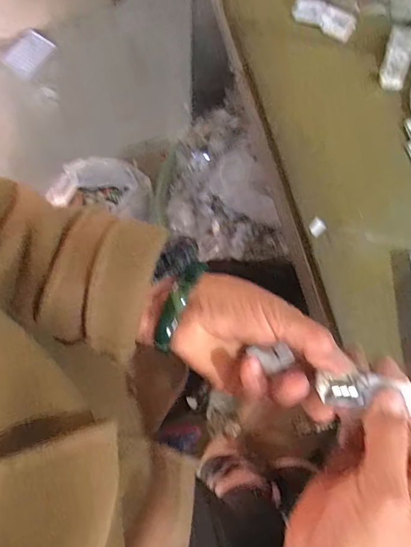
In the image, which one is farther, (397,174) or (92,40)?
(92,40)

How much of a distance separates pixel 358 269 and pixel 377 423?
150 millimetres

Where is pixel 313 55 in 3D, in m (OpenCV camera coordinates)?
(0.101, -0.204, 0.394)

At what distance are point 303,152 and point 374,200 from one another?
0.246 feet

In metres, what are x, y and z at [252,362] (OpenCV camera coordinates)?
(0.029, 0.055, 0.260)

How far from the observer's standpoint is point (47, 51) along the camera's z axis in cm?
116.7

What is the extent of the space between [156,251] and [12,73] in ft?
3.647

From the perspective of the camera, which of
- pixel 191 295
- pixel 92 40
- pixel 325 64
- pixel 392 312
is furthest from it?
pixel 92 40

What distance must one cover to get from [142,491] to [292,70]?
1.280ft

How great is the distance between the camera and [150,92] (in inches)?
49.18

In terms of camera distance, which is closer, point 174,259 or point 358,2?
point 174,259

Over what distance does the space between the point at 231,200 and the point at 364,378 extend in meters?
0.473

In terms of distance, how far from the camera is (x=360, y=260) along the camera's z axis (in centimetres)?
35.7

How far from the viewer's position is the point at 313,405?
0.251m

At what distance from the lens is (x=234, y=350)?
11.31 inches

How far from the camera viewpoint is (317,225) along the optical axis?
356 millimetres

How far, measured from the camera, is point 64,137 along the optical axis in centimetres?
129.4

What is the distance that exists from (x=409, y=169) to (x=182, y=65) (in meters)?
0.990

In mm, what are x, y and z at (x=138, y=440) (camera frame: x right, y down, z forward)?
(-53, 132, 336)

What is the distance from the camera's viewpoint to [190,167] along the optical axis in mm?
835

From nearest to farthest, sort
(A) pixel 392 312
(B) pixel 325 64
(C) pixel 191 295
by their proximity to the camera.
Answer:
(C) pixel 191 295 → (A) pixel 392 312 → (B) pixel 325 64

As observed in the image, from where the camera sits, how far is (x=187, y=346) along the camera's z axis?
280 mm

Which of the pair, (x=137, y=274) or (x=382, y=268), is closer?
(x=137, y=274)
